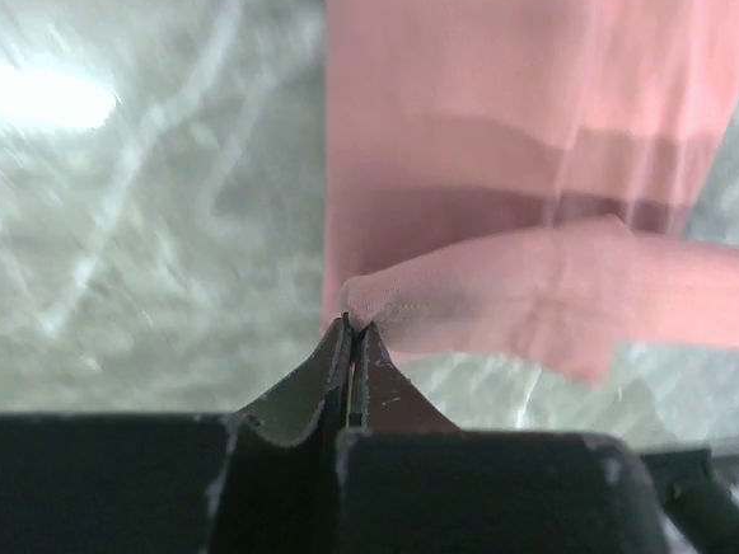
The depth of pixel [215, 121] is 185 mm.
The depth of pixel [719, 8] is 215 mm.
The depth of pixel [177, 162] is 189 mm.
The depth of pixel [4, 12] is 150 mm.
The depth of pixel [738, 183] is 287 mm.
